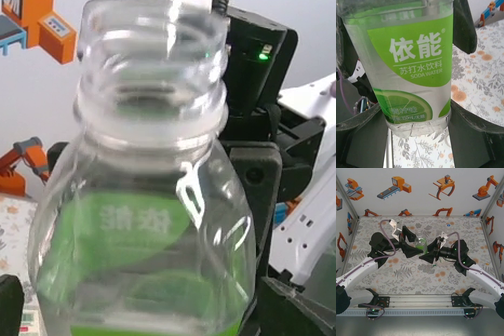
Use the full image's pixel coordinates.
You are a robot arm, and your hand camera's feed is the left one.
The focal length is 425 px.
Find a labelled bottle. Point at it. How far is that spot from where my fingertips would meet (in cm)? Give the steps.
Where the fingertips would meet: at (137, 284), depth ≈ 14.9 cm
Labelled bottle: at (144, 295), depth ≈ 11.4 cm
Forward = object depth − fingertip depth = 11.4 − 14.9 = -3.5 cm
Right of the fingertips ≈ 0.1 cm
Down from the fingertips ≈ -0.1 cm
Straight-line distance = √(forward² + right² + down²) = √((-3.5)² + 0.1² + (-0.1)²) = 3.5 cm
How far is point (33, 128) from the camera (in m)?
0.762
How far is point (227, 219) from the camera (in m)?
0.117
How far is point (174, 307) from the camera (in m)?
0.114
